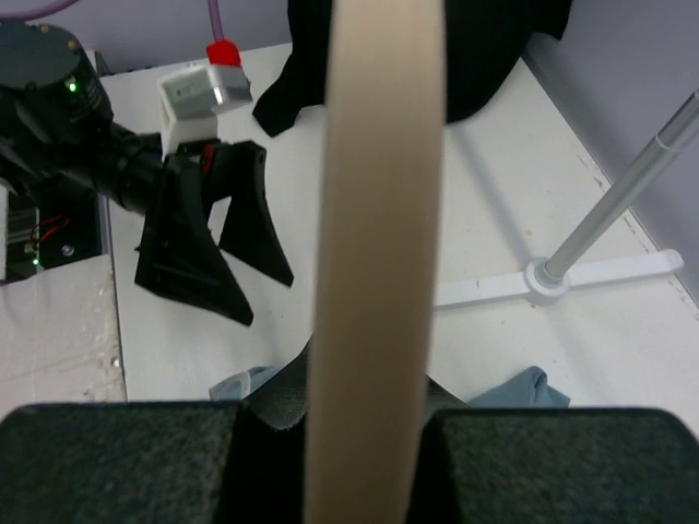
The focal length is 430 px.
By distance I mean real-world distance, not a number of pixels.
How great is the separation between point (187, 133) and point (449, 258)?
1.209 feet

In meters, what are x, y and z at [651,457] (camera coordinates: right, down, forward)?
(0.022, 0.014, 0.032)

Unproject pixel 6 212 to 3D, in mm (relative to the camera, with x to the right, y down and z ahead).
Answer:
(-471, -76, 567)

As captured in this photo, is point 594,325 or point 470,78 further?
point 470,78

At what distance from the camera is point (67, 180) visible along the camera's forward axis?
1.753ft

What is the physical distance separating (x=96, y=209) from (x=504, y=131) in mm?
601

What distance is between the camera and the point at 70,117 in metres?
0.284

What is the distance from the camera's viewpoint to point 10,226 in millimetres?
557

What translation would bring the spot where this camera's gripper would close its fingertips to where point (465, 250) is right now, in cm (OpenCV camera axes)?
(14.5, -4.2, 42.4)

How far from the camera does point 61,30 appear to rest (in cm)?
26.8

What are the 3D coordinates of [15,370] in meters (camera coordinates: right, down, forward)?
(-0.385, 0.114, 0.477)

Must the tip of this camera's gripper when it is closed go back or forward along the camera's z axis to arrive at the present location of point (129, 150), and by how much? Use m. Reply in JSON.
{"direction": "forward", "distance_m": 0.164}

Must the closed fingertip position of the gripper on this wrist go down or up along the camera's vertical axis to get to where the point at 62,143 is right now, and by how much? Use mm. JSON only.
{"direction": "up", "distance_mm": 107}

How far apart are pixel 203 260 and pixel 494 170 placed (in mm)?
477

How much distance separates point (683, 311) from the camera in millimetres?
546

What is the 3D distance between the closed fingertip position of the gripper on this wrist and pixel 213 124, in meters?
0.229

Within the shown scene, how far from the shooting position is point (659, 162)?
33.8 cm

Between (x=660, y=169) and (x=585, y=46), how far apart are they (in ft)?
1.408

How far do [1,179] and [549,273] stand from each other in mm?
641

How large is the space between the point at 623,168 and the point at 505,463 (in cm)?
74.9

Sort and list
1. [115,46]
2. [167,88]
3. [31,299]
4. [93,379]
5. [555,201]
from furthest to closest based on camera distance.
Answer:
1. [115,46]
2. [555,201]
3. [31,299]
4. [93,379]
5. [167,88]

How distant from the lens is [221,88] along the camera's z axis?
277mm

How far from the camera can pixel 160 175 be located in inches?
10.94

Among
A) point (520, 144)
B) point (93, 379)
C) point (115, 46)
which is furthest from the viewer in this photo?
point (115, 46)

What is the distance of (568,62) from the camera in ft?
2.312

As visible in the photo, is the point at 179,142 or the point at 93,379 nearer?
the point at 179,142

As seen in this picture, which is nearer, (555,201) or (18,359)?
(18,359)
